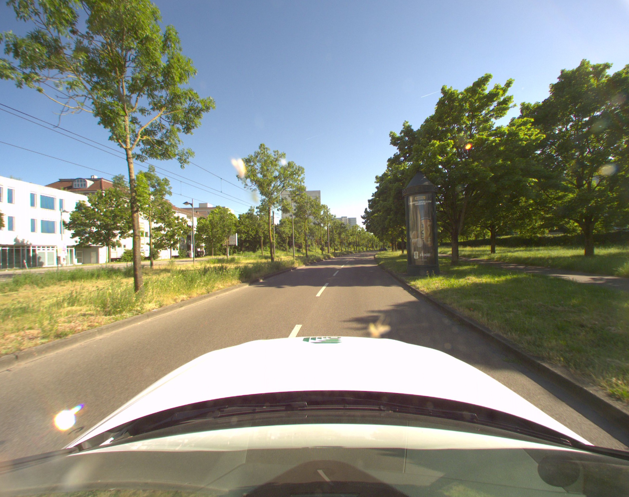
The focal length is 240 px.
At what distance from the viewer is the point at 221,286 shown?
847 cm

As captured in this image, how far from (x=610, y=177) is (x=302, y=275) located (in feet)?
57.4

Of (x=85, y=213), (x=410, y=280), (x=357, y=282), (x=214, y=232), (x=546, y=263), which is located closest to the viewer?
(x=410, y=280)

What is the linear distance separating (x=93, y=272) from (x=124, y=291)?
9.15m

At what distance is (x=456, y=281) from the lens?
7988 mm

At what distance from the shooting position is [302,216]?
27.6 meters

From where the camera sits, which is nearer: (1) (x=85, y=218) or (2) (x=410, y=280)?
(2) (x=410, y=280)

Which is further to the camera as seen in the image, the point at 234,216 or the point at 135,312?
the point at 234,216

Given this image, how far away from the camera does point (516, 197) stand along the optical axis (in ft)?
55.2

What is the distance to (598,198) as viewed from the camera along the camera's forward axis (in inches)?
595

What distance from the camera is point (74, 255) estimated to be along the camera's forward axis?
36189 mm

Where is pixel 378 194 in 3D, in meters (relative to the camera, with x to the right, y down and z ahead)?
(4.27, -3.76, 16.89)

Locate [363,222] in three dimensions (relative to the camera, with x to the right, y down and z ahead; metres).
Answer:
(9.00, -4.82, 47.64)

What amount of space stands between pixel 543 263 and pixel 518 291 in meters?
10.4

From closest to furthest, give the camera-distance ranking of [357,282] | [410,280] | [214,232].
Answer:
[410,280]
[357,282]
[214,232]

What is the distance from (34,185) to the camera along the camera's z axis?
103 ft

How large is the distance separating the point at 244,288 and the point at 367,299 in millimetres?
5046

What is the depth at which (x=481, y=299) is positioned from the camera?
5.59m

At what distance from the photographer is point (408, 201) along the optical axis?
11.8 m

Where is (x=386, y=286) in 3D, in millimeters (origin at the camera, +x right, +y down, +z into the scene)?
(2703, 1559, 9467)

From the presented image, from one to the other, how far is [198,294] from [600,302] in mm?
9620

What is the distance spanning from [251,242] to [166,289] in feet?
195

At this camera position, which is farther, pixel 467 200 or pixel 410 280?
pixel 467 200
